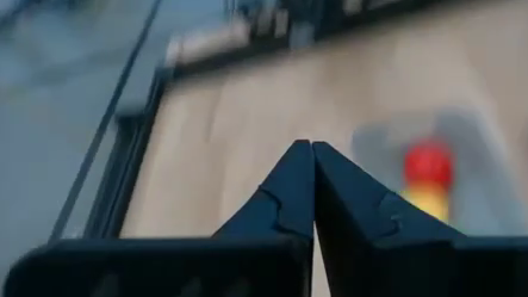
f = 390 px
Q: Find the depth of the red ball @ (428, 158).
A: About 41.9 centimeters.
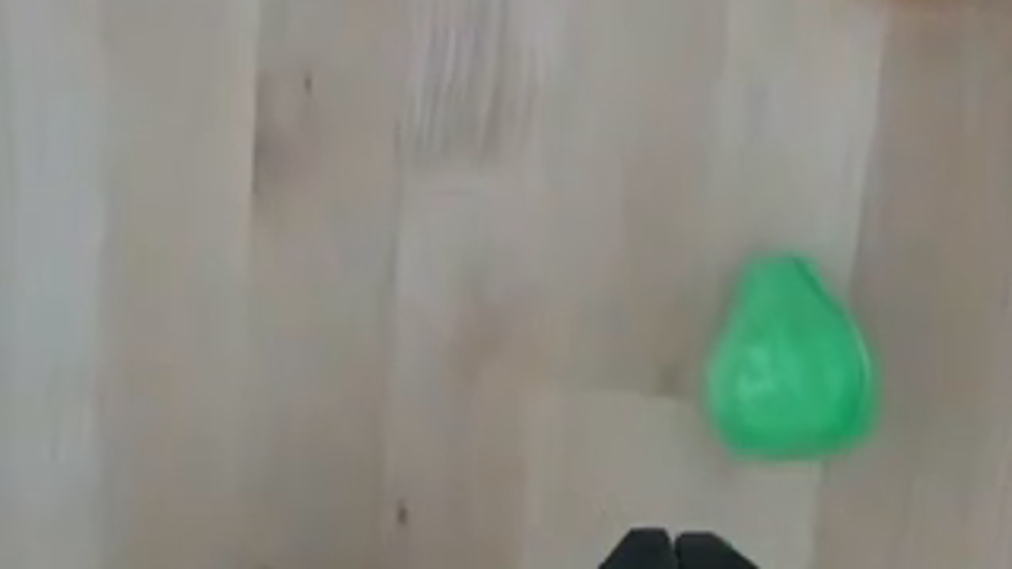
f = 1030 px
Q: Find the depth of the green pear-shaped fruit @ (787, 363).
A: About 27.9 centimeters.
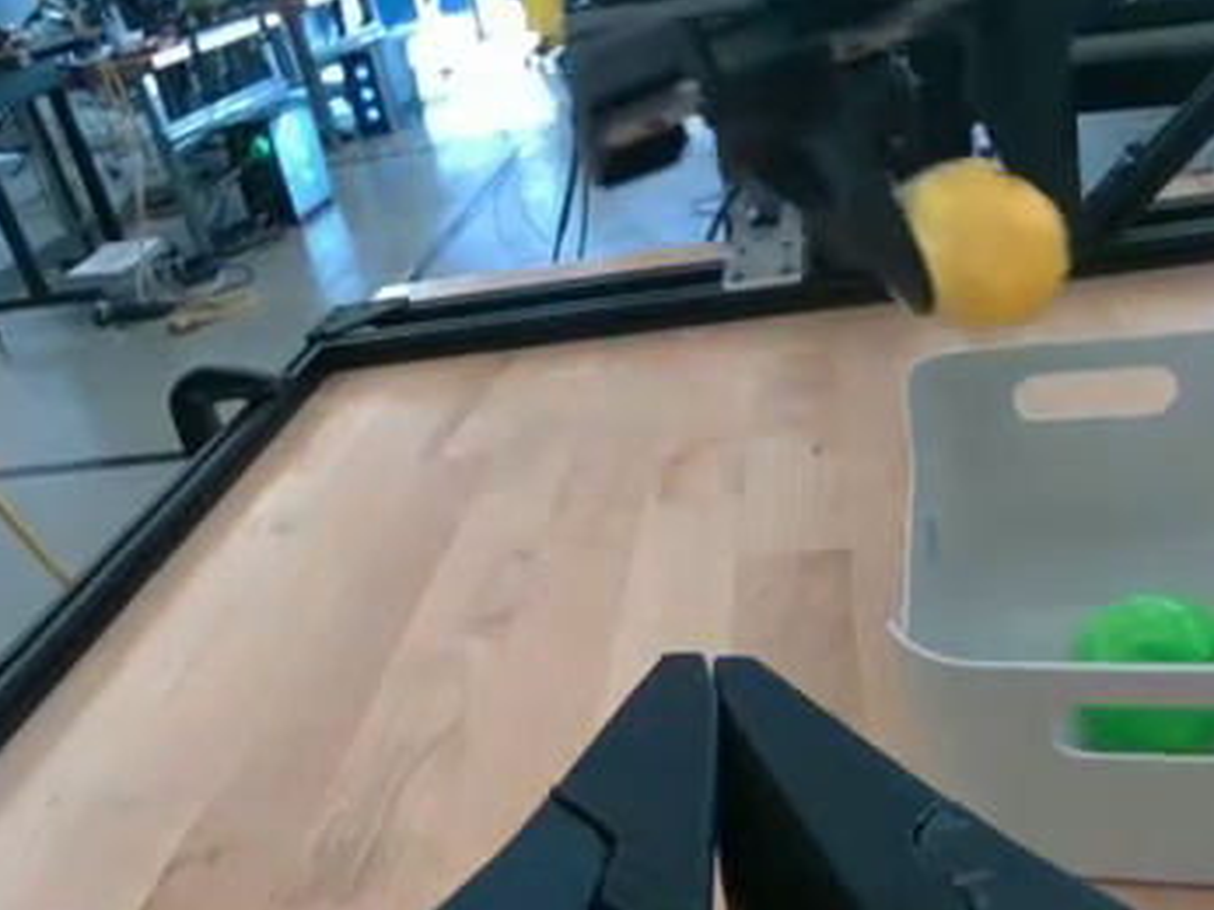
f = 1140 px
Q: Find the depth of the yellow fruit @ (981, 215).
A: About 29.1 centimeters.
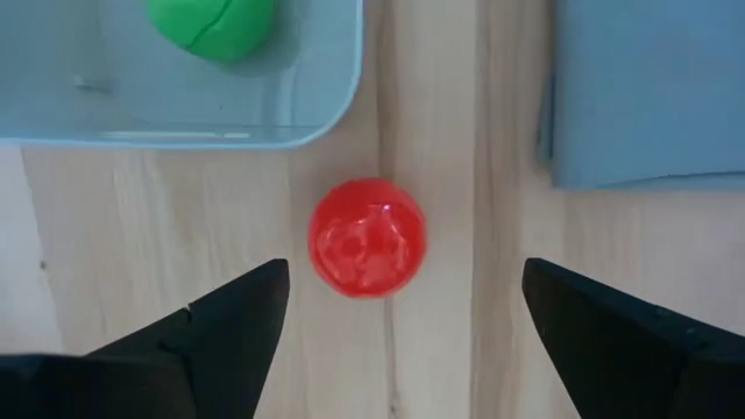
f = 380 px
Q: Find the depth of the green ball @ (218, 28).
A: About 14.1 centimeters.
